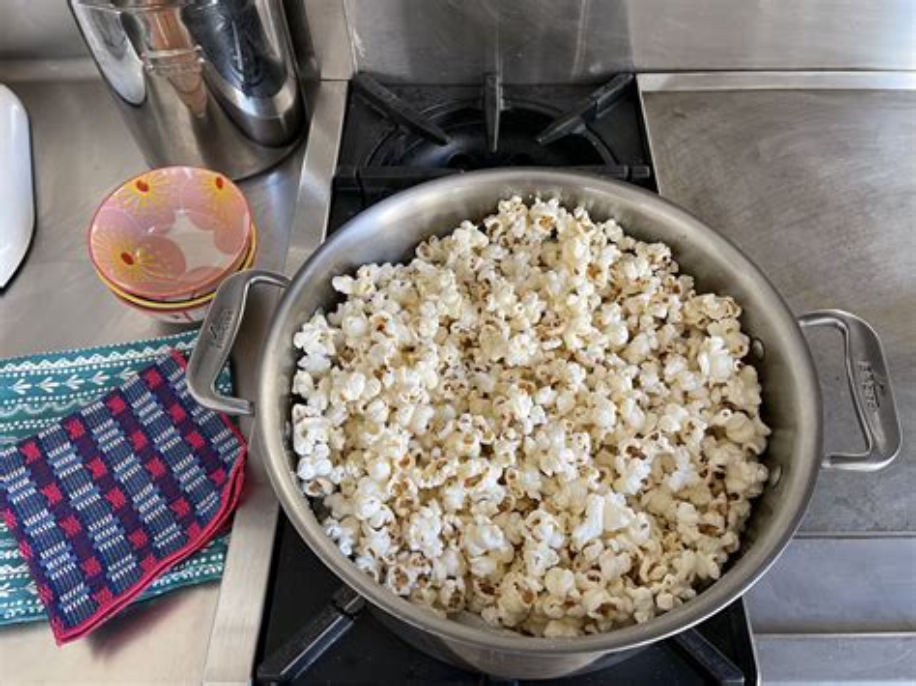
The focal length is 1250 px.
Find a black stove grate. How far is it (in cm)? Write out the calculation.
Location: (484, 136)
Endpoints: (341, 147), (638, 120)
Size in pixels = √((638 − 341)² + (147 − 120)²) = 298 px
Real size ≈ 24.4 cm
Depth = focal length × real size / size in pixels = 1250 × 24.4 / 298 = 102.3 cm
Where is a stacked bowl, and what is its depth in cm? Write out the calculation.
Location: (172, 240)
Endpoints: (99, 275), (246, 205)
Size in pixels = √((246 − 99)² + (275 − 205)²) = 163 px
Real size ≈ 12.3 cm
Depth = focal length × real size / size in pixels = 1250 × 12.3 / 163 = 94.3 cm
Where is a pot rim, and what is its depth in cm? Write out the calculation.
Location: (511, 640)
Endpoints: (259, 404), (820, 447)
Size in pixels = √((820 − 259)² + (447 − 404)²) = 563 px
Real size ≈ 32.8 cm
Depth = focal length × real size / size in pixels = 1250 × 32.8 / 563 = 72.8 cm
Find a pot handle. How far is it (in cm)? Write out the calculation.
Location: (862, 391)
Endpoints: (845, 312), (880, 468)
Size in pixels = √((880 − 845)² + (468 − 312)²) = 160 px
Real size ≈ 10.1 cm
Depth = focal length × real size / size in pixels = 1250 × 10.1 / 160 = 78.9 cm
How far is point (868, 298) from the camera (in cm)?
95.8
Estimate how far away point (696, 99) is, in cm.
107.5
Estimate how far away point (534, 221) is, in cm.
88.8
